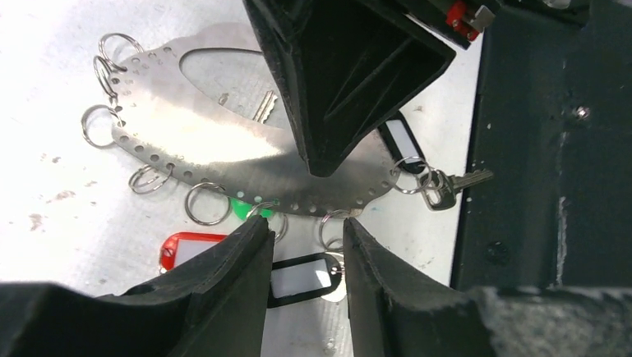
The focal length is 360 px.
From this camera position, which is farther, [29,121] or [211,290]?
[29,121]

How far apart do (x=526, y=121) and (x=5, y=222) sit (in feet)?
1.028

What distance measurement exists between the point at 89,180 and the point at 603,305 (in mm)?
210

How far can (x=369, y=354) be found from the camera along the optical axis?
0.073 m

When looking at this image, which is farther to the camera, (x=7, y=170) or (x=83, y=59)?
(x=83, y=59)

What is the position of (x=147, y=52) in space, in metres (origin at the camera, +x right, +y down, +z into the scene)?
(-0.102, -0.076, 0.214)

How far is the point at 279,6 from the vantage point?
0.324ft

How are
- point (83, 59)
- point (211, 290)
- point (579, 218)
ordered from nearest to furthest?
point (211, 290)
point (83, 59)
point (579, 218)

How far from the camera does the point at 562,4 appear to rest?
0.937ft

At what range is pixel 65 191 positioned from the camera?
0.180 meters

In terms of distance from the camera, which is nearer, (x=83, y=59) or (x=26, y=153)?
(x=26, y=153)

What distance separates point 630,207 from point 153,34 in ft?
1.088

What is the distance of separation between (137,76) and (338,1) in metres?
0.151

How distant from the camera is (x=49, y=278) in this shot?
0.545ft

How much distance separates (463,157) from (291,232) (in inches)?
4.79

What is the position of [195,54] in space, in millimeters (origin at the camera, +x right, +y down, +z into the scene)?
(-74, -76, 219)

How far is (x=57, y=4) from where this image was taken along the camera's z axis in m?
0.215

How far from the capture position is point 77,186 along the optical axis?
0.597 ft

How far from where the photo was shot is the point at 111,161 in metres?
0.189

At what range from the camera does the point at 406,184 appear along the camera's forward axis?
21.4 cm

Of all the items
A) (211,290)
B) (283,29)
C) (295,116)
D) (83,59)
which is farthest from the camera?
(83,59)

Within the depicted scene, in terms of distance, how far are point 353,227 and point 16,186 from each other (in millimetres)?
172

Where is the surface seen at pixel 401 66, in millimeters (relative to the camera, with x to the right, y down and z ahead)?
(33, -43, 136)
